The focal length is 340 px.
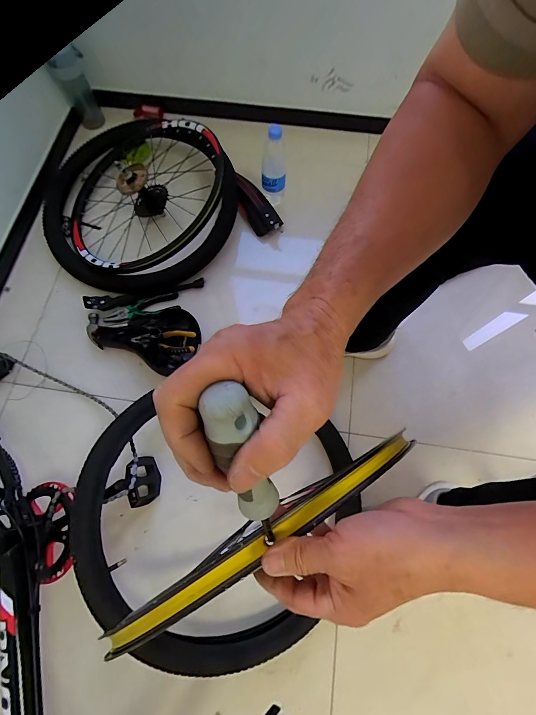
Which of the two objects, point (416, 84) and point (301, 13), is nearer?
point (416, 84)

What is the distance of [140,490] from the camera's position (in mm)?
678

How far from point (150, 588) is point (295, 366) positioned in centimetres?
64.9

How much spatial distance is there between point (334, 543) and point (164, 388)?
0.541 feet

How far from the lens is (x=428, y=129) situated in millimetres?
241

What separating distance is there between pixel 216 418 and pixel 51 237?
37.33 inches

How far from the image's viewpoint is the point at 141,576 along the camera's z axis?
63.4 centimetres

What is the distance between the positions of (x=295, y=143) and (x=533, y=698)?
1.242 m

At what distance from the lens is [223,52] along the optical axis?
2.318 feet

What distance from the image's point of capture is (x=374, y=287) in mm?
246

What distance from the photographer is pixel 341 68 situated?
952 mm

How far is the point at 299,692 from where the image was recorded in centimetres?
59.6

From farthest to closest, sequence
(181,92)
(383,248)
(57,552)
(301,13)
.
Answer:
1. (181,92)
2. (301,13)
3. (57,552)
4. (383,248)

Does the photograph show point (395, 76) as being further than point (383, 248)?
Yes

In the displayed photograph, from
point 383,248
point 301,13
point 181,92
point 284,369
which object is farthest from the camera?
point 181,92

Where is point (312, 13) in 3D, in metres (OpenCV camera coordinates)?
(0.106, -0.827, 0.806)

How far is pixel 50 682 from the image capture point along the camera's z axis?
0.702 meters

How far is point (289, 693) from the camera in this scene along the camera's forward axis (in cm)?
59.5

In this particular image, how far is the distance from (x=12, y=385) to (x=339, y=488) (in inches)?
31.33

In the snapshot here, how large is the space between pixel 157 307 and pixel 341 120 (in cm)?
69.5

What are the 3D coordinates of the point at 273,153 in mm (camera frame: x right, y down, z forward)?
(14, -524, 861)

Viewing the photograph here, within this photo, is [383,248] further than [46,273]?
No

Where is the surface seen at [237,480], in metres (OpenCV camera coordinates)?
(-0.016, 0.064, 0.175)
